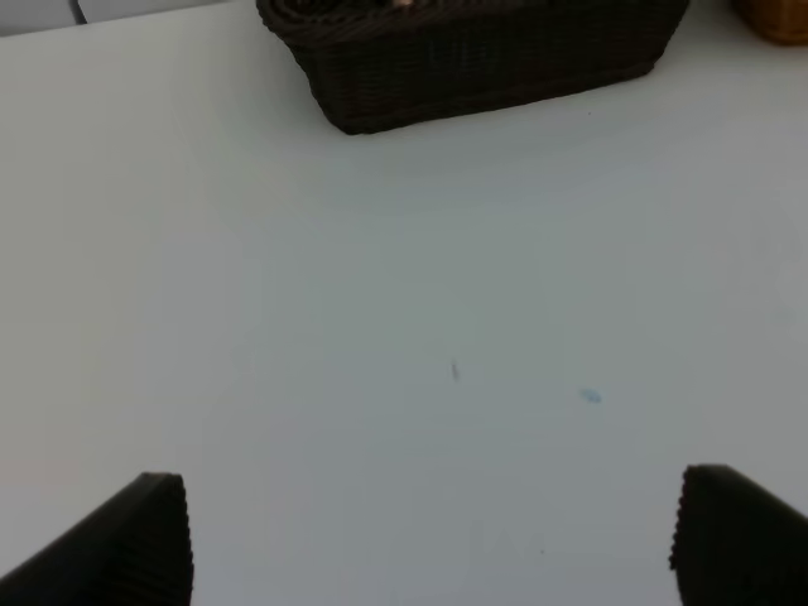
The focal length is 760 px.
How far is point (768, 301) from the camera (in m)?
0.396
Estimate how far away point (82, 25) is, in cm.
59.5
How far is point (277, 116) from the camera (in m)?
0.516
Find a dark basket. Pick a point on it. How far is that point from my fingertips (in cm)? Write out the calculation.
Where the fingertips would meet: at (431, 493), depth ≈ 12.4 cm
Dark basket: at (385, 66), depth ≈ 44.5 cm
Forward = object depth - fingertip depth = 44.5 - 12.4 = 32.1 cm
Right of the fingertips ≈ -1.8 cm
Down from the fingertips ≈ -16.9 cm
Total distance = sqrt(forward^2 + right^2 + down^2) = sqrt(32.1^2 + (-1.8)^2 + (-16.9)^2) = 36.3 cm
